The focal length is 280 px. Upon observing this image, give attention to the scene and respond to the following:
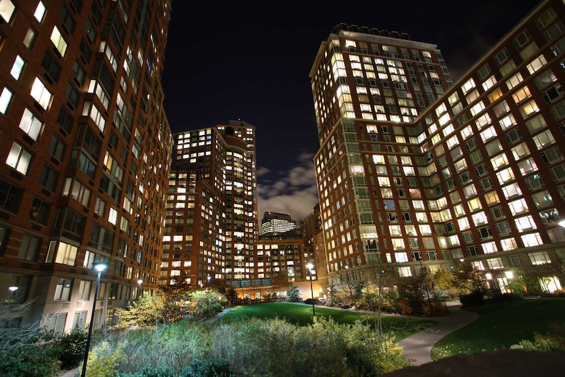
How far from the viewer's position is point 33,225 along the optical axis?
2525 cm

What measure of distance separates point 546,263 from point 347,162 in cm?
4452

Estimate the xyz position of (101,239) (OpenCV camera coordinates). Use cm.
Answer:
(-2386, 673, 3747)

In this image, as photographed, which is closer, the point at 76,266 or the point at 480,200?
the point at 76,266

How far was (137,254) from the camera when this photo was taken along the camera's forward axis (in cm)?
5284

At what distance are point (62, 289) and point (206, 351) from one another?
21.1m

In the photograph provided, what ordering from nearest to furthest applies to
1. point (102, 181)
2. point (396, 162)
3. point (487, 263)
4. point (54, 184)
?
point (54, 184) < point (102, 181) < point (487, 263) < point (396, 162)

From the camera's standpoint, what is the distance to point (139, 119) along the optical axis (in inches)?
2071

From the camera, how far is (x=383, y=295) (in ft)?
138

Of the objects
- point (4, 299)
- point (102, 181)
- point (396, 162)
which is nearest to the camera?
point (4, 299)

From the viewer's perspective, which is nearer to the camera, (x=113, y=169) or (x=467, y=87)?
(x=113, y=169)

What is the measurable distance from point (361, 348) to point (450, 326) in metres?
16.8

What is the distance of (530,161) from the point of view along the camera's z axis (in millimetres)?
54906

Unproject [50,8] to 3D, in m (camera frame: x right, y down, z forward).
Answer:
(-21.89, -16.92, 26.81)

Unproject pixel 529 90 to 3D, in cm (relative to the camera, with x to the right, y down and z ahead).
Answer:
(4812, -1917, 5550)

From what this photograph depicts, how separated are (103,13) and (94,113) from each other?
1491 centimetres

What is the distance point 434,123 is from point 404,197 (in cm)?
2311

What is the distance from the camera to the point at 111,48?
39125 millimetres

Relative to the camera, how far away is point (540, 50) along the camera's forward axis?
5409 centimetres

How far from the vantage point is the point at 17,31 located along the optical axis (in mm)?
22766

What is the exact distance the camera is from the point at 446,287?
5528 cm

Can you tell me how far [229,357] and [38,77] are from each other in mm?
28780

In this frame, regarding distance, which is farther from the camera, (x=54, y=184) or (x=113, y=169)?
(x=113, y=169)
